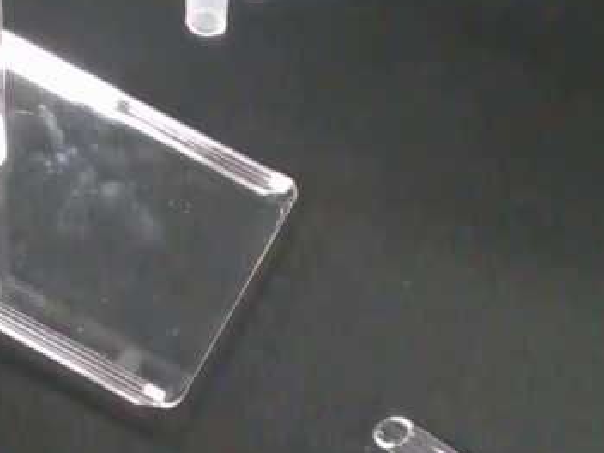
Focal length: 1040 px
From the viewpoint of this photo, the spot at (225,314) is 34.1 centimeters away.
